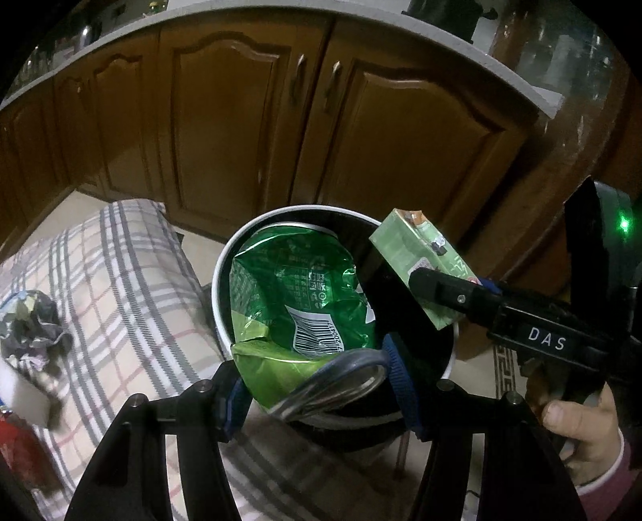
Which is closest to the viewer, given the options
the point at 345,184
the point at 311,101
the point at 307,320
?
the point at 307,320

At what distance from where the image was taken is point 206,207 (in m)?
0.656

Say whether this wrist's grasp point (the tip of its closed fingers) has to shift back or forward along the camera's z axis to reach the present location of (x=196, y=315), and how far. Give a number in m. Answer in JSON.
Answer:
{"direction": "forward", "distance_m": 0.057}

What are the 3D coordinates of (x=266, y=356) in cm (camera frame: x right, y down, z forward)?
(-2.0, 2.9, 8.0)

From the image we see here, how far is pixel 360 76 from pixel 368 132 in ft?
0.348

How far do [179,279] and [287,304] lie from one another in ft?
0.496

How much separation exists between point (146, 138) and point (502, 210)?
994 mm

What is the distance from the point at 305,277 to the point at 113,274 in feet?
0.582

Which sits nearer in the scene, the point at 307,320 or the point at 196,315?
the point at 307,320

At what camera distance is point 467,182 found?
39.1 cm

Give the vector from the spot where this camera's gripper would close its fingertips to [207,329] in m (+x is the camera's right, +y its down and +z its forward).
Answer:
(-0.099, 0.014, 0.057)

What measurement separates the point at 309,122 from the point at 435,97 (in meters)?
0.229

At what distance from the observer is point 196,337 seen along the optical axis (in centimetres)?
16.7

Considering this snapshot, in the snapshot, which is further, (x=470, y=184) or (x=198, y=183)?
(x=198, y=183)

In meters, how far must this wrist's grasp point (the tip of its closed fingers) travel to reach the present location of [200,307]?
0.133

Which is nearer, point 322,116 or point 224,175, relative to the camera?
point 322,116

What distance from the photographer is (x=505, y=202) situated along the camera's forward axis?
475 millimetres

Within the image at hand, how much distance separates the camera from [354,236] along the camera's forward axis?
0.910 feet

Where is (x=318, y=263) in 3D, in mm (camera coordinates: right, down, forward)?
(-4, -4, 127)

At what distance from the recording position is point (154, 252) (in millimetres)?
202

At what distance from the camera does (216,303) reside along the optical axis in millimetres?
159

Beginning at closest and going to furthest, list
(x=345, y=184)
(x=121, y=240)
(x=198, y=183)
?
(x=121, y=240) → (x=345, y=184) → (x=198, y=183)

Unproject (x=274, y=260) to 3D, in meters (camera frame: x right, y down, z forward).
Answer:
(-0.025, -0.005, 0.120)

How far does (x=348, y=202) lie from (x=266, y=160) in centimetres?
20.1

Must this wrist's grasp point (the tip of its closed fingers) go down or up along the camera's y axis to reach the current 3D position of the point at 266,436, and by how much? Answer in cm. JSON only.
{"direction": "down", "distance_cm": 7.2}

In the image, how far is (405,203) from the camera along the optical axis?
467mm

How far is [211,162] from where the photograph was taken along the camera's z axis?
535 mm
